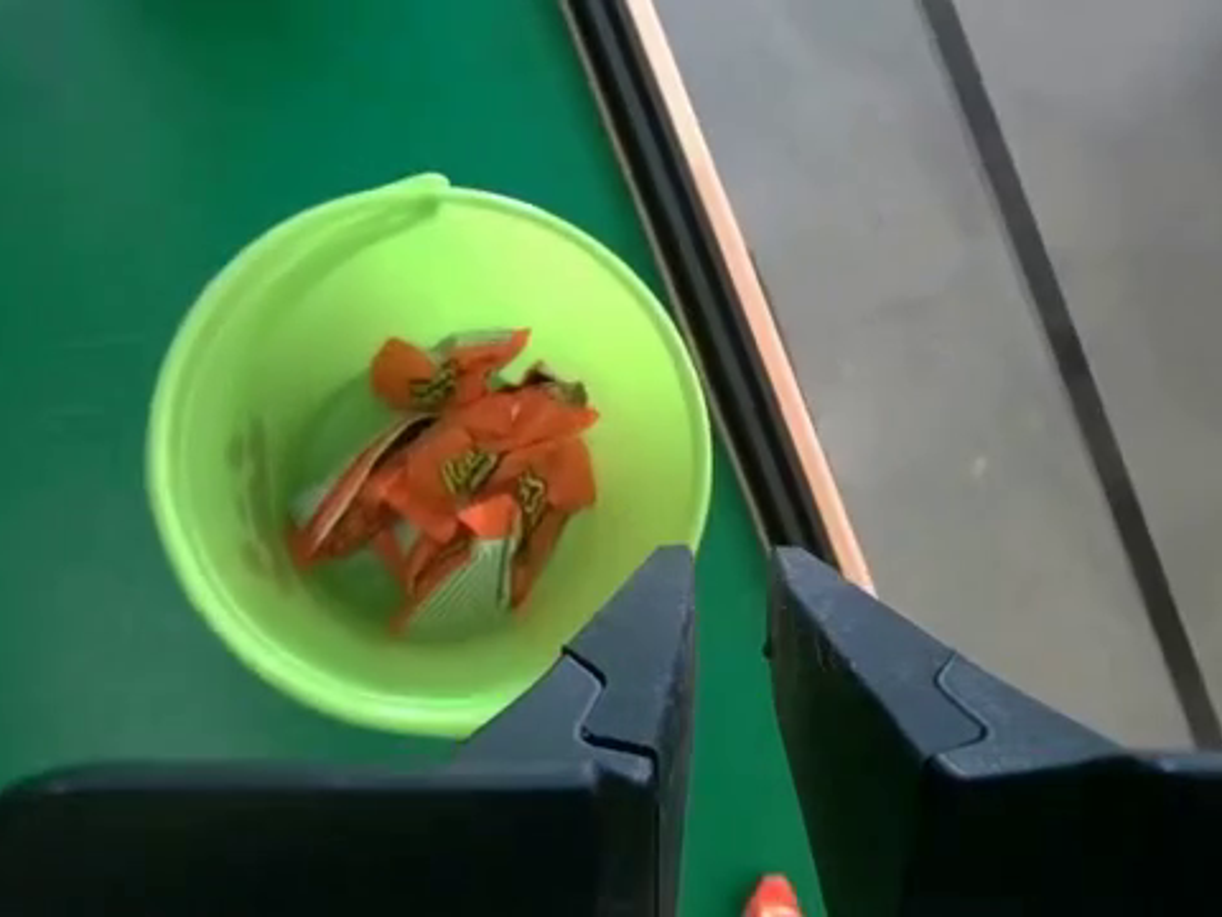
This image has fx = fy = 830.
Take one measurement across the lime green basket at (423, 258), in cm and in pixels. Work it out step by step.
True size ≈ 14.6 cm
Edge pixels: (208, 619), (625, 265)
Size in pixels = √((625 − 208)² + (619 − 265)²) = 547 px
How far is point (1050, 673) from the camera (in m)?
1.439
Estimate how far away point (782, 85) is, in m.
1.444
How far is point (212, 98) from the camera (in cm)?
32.6
